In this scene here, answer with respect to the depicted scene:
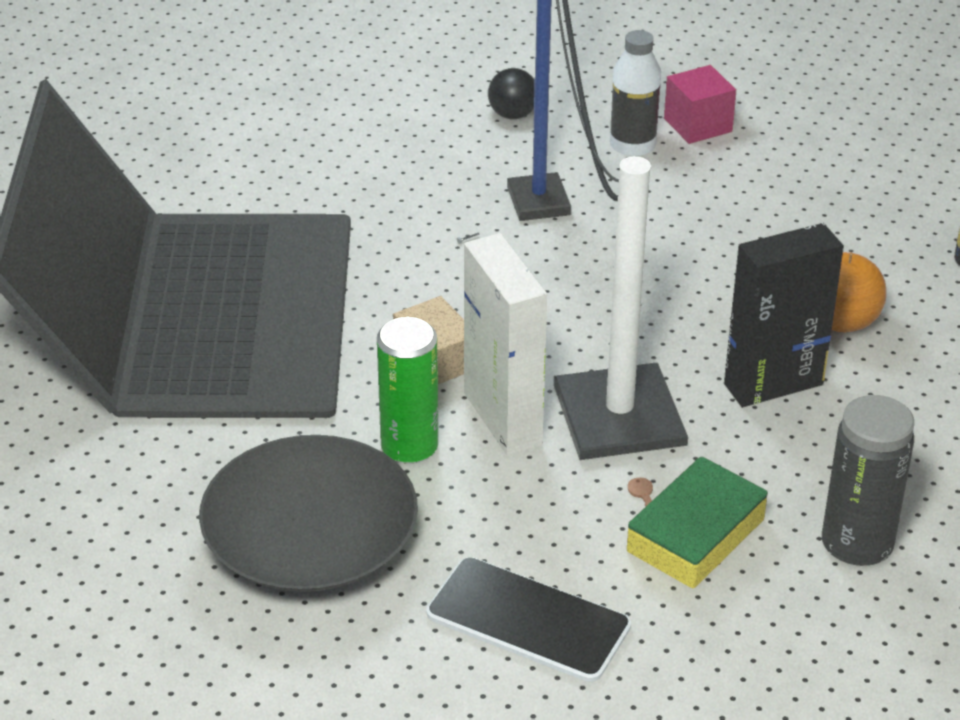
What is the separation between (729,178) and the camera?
221.5cm

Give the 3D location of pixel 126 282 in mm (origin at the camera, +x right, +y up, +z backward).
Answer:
(-346, 76, -2026)

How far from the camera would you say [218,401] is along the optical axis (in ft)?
6.305

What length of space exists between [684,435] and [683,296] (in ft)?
0.724

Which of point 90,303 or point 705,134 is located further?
point 705,134

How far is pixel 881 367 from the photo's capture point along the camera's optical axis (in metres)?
1.980

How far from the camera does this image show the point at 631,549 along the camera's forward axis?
5.854 ft

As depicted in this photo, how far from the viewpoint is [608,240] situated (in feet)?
6.991

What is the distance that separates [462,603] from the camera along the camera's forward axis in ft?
5.693

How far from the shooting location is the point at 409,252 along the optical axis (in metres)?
2.114

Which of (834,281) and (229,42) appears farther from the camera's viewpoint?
(229,42)

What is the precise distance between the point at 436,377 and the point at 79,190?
0.434m

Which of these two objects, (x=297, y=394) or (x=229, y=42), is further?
(x=229, y=42)

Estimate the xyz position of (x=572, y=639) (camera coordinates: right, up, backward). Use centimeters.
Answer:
(7.6, -23.0, -170.5)

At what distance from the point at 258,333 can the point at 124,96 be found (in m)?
0.469

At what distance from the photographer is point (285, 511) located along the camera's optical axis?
5.982 feet

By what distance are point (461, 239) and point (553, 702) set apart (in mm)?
611
